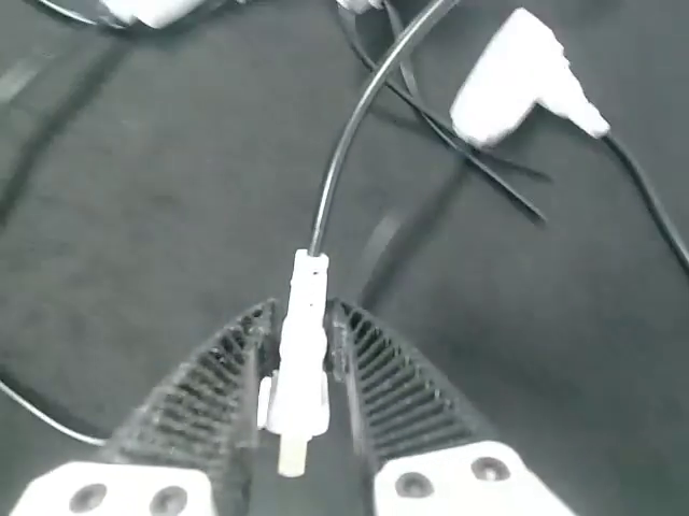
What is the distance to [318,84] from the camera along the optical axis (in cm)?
23.1

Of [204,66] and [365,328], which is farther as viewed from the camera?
[204,66]

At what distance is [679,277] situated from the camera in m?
0.215

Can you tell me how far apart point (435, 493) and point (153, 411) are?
5.1 centimetres

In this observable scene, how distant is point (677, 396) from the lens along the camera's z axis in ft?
0.667

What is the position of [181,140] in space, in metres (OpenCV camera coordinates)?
(-0.071, -0.051, 0.222)

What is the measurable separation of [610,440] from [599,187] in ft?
0.357

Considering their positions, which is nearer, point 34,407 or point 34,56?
point 34,407

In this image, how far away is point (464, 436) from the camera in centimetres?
8.7

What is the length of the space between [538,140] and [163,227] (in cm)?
17.5

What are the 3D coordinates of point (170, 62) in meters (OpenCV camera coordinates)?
(-0.079, -0.089, 0.231)

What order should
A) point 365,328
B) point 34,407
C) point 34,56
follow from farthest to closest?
point 34,56, point 34,407, point 365,328

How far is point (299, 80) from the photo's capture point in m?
0.231

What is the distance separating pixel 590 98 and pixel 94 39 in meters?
0.237

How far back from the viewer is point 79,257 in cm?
20.9

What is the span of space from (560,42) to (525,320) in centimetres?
13.9

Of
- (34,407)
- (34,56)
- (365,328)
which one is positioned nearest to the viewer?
(365,328)

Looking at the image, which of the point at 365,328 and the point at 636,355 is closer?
the point at 365,328

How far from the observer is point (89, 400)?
197mm

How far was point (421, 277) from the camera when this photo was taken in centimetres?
21.1

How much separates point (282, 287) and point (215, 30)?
0.129 meters

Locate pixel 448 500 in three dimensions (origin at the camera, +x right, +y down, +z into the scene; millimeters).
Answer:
(16, 37, 72)

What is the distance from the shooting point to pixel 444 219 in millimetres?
218
